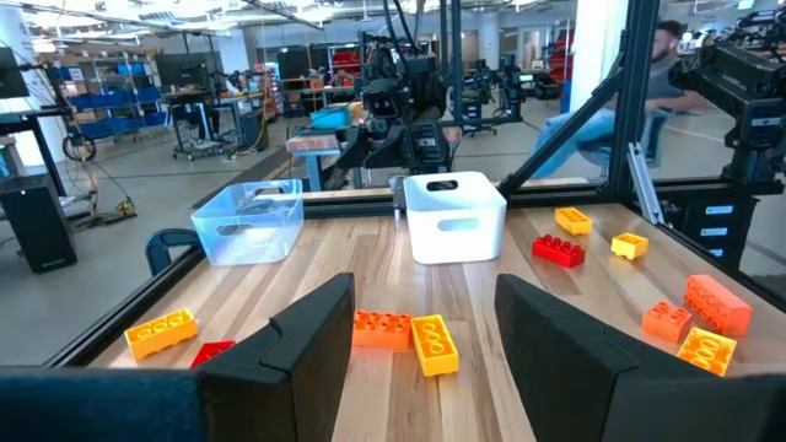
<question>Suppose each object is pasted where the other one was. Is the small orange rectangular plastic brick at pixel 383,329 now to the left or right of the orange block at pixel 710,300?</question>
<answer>Right</answer>
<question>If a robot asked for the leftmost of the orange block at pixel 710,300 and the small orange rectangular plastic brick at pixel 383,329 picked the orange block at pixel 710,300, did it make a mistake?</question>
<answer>Yes</answer>
